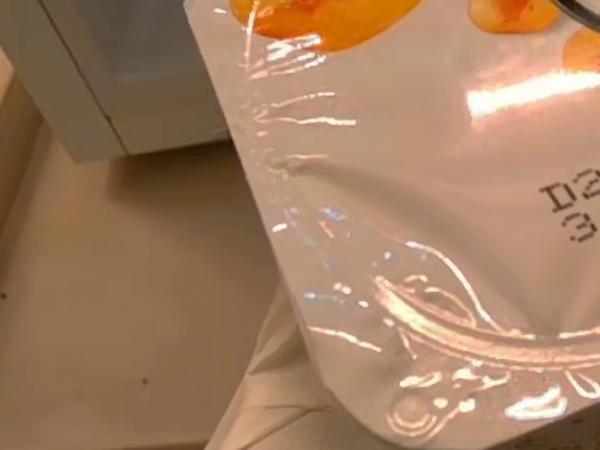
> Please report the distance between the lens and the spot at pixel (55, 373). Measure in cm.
Approx. 35.1 centimeters.
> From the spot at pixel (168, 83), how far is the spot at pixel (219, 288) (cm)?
Approx. 8.0 centimeters.
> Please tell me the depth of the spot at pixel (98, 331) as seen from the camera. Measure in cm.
Approx. 35.8 centimeters.
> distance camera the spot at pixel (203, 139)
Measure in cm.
Approx. 38.4 centimeters.
